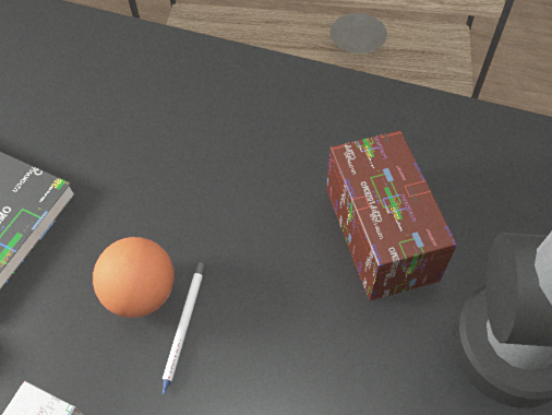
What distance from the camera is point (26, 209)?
1.948 feet

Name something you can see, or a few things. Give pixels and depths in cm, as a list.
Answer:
- box (387,215): 52.4 cm
- pen (182,325): 54.7 cm
- ball (133,277): 51.0 cm

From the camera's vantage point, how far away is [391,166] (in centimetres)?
54.8

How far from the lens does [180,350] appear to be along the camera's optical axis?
54.0 centimetres

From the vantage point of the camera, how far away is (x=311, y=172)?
63.3cm

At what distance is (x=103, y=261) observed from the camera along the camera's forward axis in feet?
1.710

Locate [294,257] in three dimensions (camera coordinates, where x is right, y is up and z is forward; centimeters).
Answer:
(1.6, -4.5, 58.6)

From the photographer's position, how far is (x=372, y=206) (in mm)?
528

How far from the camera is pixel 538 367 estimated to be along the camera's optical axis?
492 mm

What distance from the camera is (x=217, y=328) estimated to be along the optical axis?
554mm
